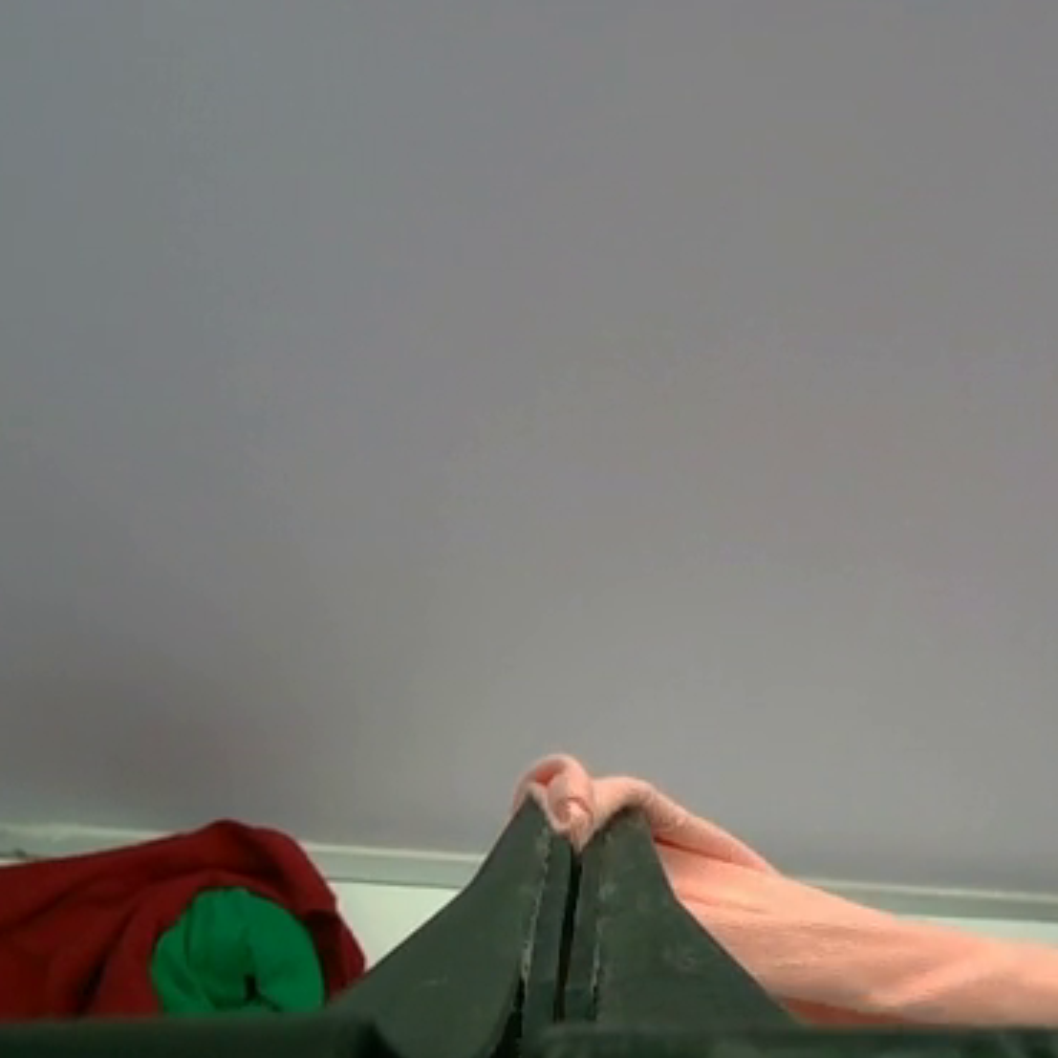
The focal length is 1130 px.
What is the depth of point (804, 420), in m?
0.679
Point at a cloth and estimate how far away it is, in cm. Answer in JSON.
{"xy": [236, 953], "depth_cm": 68.3}
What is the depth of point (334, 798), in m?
0.858
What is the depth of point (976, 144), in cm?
58.0
